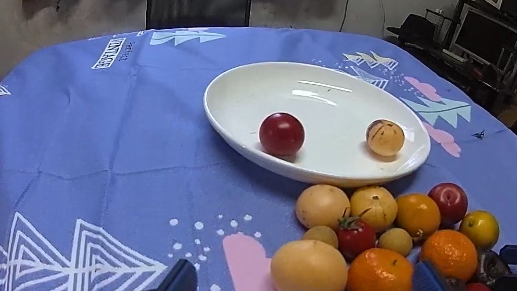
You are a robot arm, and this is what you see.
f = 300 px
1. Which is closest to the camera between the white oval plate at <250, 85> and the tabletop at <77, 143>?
The tabletop
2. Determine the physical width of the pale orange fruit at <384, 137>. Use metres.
0.04 m
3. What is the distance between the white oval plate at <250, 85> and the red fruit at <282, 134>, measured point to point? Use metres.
0.15 m
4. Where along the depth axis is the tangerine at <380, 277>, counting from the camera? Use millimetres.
167 mm
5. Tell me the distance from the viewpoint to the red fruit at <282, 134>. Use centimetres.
25 cm
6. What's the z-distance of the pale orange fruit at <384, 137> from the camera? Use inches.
11 in
